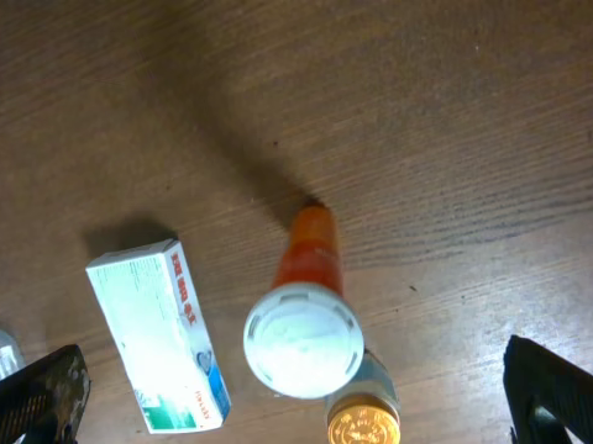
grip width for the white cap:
34 millimetres
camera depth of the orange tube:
146 millimetres
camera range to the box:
233 millimetres
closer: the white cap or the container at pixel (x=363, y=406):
The white cap
